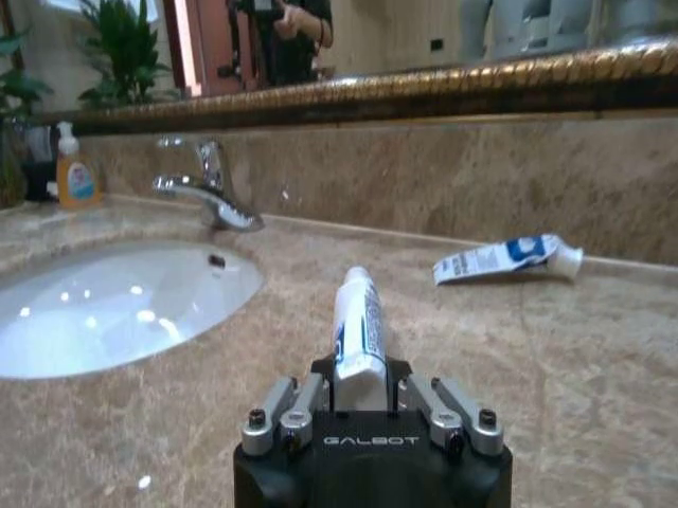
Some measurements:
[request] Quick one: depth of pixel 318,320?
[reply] 0.341 metres
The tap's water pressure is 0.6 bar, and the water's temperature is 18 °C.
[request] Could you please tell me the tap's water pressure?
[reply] The tap's water pressure is 0.6 bar.
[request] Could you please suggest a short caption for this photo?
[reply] Robot gripper at a bathroom counter
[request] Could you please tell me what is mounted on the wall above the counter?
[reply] A gold-framed mirror
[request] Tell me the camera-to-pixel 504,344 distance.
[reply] 0.284 metres
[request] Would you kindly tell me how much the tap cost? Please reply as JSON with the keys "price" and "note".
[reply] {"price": null, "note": "The price of the tap can't be told from the photo."}
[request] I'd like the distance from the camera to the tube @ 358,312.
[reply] 0.240 metres
